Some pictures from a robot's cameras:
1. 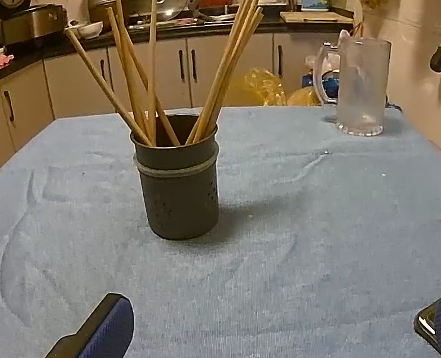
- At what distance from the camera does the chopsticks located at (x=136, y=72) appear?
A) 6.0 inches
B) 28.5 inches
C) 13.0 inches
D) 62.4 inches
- C
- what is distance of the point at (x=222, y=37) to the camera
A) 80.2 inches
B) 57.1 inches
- B
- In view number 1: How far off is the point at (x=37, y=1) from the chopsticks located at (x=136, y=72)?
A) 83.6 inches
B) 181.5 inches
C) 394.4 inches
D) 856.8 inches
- A
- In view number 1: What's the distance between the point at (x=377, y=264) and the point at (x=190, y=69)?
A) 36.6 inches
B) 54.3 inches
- B
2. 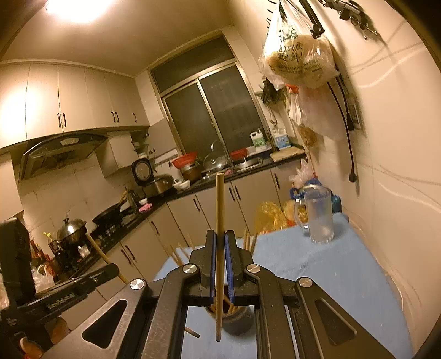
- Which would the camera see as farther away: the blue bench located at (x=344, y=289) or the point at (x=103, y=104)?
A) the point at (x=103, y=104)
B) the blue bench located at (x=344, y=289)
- A
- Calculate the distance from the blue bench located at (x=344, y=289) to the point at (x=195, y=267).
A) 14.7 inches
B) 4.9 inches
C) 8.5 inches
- A
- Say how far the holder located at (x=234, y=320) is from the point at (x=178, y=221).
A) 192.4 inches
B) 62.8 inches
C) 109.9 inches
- B
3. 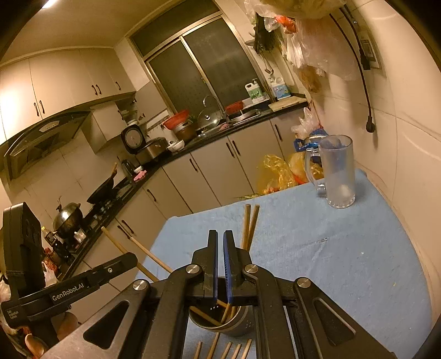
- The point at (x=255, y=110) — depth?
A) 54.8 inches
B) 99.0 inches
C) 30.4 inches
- A
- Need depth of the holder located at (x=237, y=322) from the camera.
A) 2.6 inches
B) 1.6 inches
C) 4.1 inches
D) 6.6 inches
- D
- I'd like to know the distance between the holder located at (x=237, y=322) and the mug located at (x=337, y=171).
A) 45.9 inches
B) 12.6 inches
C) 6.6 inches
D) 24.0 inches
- B
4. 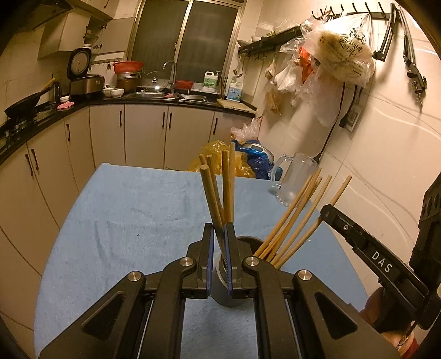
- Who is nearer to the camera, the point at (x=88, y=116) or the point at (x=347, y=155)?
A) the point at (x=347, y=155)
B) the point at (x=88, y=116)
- A
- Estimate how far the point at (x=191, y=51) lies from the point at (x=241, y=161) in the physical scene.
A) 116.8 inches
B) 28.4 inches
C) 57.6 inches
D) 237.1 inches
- C
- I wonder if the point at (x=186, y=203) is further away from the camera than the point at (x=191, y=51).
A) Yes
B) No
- B
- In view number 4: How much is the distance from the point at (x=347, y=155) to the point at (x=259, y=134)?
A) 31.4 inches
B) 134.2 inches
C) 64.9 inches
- A
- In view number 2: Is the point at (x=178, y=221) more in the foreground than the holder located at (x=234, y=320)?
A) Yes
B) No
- B
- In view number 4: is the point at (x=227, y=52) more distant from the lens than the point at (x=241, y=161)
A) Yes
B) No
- A
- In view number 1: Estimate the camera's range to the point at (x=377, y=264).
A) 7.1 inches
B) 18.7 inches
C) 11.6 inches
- C
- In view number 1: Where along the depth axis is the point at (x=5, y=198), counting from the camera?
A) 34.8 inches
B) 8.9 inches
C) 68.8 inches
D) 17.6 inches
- D
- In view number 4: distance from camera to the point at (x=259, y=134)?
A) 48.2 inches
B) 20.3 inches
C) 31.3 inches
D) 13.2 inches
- A
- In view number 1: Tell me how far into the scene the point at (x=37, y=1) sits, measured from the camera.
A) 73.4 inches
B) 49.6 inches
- A
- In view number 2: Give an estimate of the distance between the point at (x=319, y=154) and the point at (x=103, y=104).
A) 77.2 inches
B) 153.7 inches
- A
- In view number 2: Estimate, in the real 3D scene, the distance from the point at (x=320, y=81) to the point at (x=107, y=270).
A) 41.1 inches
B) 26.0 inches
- B
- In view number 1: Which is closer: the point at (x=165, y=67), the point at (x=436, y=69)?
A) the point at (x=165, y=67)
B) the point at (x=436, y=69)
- B
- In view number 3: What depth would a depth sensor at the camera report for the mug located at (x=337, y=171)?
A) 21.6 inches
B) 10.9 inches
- B
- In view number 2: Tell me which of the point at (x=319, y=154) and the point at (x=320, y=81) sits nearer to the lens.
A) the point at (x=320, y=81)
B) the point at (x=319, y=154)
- A
